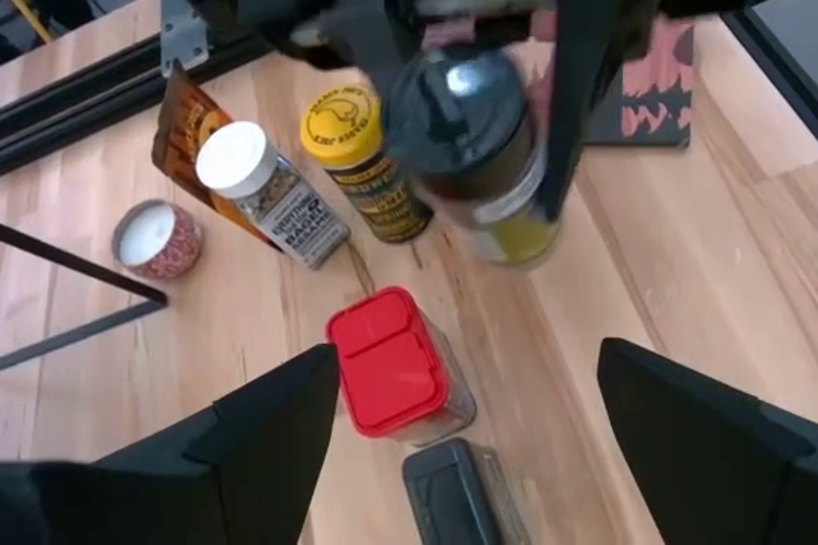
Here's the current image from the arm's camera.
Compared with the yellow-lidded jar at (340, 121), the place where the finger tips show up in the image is lower.
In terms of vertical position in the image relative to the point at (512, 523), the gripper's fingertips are further up.
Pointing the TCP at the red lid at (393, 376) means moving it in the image down.
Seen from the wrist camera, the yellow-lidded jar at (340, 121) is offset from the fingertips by 60 mm to the left.
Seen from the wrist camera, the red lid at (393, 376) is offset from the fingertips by 29 mm to the left.
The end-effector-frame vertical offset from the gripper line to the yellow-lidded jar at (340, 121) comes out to 44 mm up.
